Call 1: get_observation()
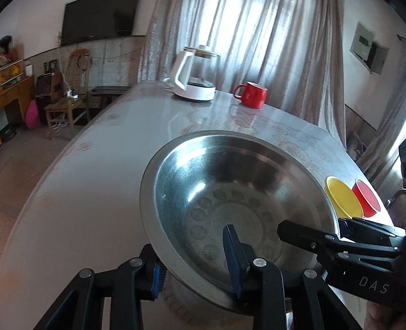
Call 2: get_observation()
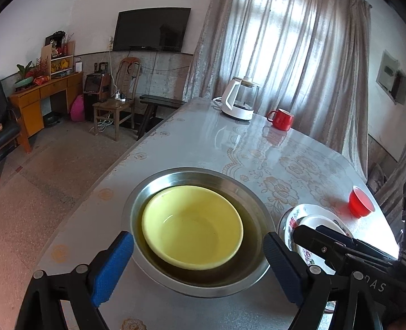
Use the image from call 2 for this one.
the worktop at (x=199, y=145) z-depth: 424 mm
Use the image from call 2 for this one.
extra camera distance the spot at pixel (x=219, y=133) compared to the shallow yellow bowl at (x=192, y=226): 297 mm
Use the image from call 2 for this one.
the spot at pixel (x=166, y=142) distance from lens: 400 mm
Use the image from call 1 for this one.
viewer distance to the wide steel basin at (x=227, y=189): 182 mm
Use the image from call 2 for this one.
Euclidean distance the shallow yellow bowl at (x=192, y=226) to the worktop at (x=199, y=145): 246 mm
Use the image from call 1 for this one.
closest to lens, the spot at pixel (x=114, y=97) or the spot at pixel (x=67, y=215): The spot at pixel (x=67, y=215)
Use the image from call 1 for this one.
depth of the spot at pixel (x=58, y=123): 1493 mm
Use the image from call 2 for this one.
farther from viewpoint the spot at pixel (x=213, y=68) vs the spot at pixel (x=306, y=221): The spot at pixel (x=213, y=68)
